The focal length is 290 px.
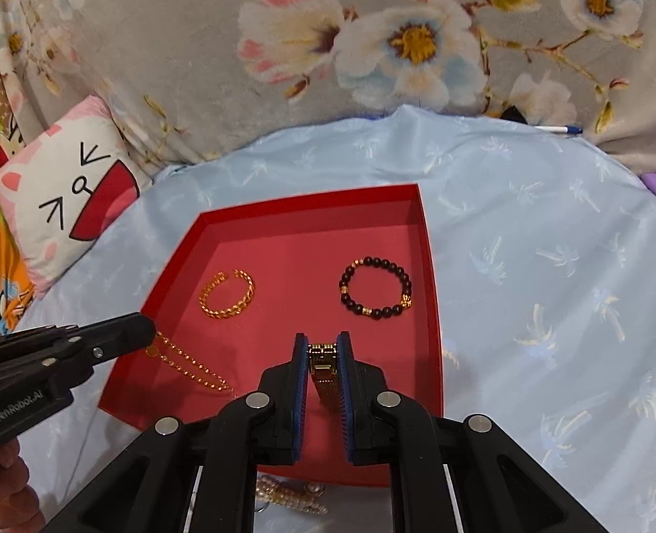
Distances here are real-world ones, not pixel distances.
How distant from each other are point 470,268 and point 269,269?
19.1 centimetres

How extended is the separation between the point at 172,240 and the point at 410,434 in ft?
1.33

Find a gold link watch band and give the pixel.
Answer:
[324,368]

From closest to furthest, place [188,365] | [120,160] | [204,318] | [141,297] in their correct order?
1. [188,365]
2. [204,318]
3. [141,297]
4. [120,160]

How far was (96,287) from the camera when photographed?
36.1 cm

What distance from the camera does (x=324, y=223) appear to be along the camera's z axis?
12.03 inches

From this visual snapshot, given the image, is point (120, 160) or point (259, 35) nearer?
point (259, 35)

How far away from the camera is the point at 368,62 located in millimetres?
355

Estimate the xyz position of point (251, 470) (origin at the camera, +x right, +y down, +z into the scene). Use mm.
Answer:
(-18, 48, 56)

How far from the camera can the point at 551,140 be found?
0.29 m

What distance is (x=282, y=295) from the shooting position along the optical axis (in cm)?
26.7

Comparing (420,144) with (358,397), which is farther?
(420,144)

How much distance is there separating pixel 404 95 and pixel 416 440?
1.513 ft

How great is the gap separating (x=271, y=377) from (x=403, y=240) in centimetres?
21.4

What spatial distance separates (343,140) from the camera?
1.334ft

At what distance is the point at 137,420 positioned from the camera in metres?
0.19

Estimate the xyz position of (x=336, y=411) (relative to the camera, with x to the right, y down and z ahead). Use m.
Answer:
(0.006, 0.098, 0.183)

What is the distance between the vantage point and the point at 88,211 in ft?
1.43
